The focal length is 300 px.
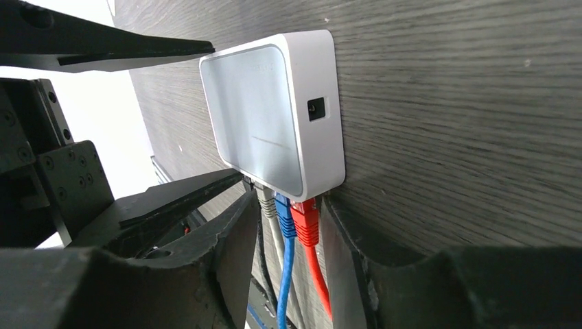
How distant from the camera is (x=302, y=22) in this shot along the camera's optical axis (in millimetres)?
128

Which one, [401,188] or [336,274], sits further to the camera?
[401,188]

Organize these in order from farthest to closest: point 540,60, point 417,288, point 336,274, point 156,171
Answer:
point 156,171 > point 336,274 > point 540,60 > point 417,288

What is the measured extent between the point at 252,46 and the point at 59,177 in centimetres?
11.0

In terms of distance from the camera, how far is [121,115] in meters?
0.70

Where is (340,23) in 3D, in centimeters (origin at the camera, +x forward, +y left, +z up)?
(11.1, -1.8, 5.3)

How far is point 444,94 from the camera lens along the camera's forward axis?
0.09m

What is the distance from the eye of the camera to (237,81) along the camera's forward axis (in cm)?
14.5

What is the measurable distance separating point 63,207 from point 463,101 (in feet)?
0.55

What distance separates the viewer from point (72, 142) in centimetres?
16.2

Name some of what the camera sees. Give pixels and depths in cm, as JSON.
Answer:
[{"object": "small dark power socket", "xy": [316, 109], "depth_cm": 11.7}, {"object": "red plug", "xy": [305, 219], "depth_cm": 14.8}]

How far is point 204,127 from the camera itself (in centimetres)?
29.5

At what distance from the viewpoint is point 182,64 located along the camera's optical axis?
0.29m

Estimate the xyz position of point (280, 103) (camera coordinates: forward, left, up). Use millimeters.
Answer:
(119, 5, 25)

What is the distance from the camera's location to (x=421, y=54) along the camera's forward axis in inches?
3.49

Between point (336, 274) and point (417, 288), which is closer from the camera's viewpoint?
point (417, 288)

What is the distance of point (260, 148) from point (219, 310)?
0.278 ft

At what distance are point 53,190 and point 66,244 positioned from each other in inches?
1.05
